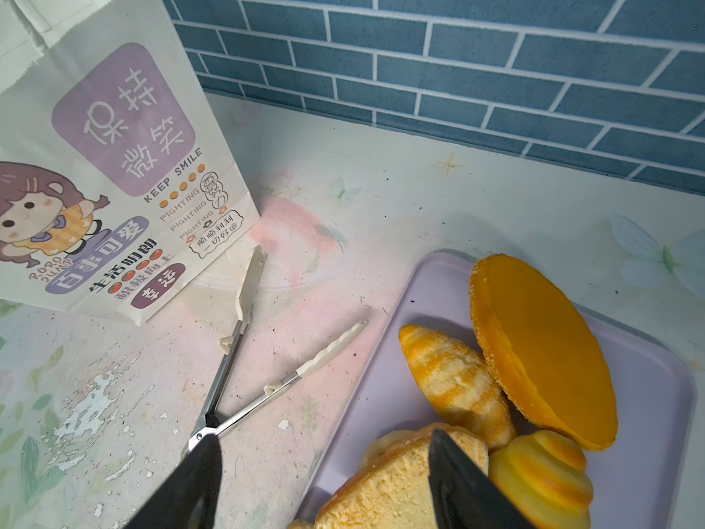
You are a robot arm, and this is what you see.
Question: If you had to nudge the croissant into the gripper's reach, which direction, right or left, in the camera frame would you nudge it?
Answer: left

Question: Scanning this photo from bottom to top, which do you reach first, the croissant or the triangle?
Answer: the triangle

